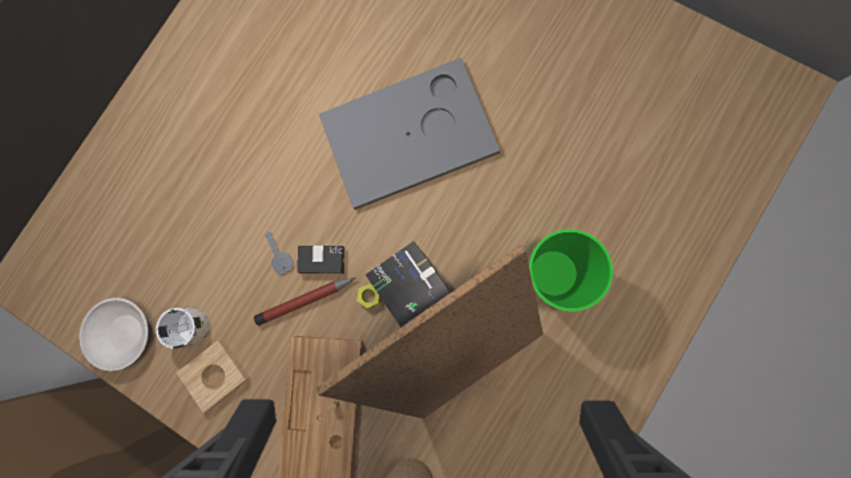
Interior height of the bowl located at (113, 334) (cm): 2.0
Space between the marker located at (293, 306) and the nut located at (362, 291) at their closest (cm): 1.3
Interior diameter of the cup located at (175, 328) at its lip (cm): 4.2
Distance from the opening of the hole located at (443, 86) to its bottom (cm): 0.9
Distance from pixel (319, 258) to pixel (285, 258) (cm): 4.9
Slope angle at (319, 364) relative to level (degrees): 0
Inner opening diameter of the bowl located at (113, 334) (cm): 8.1
